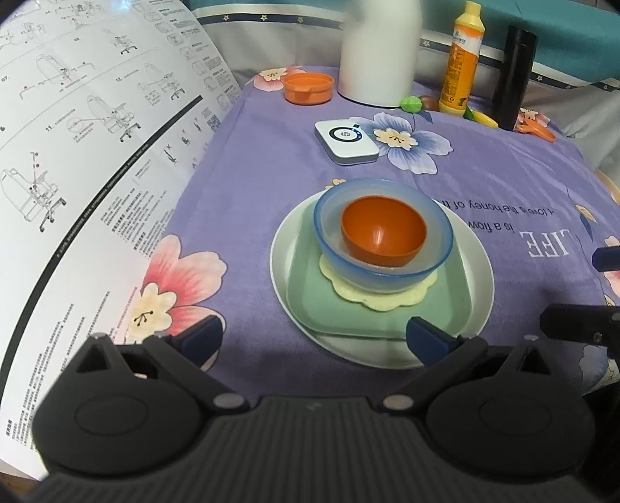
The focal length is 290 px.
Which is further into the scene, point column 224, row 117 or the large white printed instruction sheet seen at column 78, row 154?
point column 224, row 117
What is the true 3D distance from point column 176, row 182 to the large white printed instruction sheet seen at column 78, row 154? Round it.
14 cm
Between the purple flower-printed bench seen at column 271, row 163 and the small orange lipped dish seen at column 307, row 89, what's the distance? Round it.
19 cm
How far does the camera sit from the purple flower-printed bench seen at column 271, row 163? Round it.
34 cm
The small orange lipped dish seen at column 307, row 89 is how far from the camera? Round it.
43 cm
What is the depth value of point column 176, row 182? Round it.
34 cm
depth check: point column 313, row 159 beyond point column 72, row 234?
yep
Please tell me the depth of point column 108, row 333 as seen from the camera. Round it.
21 cm
